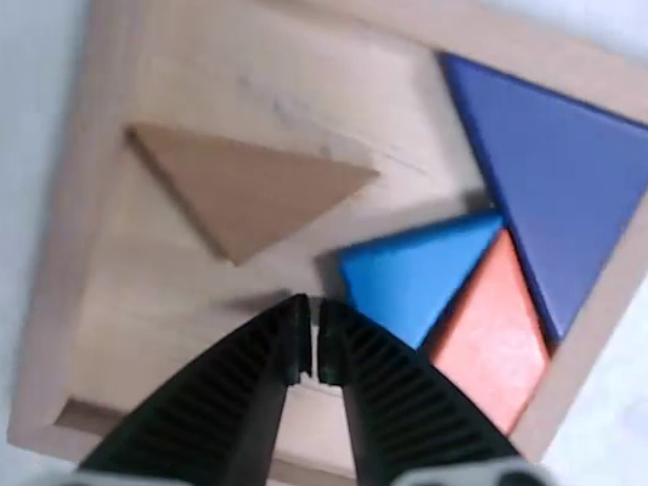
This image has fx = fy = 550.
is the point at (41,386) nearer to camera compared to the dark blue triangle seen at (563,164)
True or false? false
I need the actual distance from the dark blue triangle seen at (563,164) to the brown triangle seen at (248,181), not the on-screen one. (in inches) About 2.4 inches, straight-line.
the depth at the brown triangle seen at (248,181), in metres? It's roughly 0.109 metres from the lens.
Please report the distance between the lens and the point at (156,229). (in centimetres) It's roughly 11.7 centimetres from the lens.
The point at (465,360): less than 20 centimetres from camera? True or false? true
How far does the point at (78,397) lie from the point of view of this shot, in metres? Close to 0.128 metres.
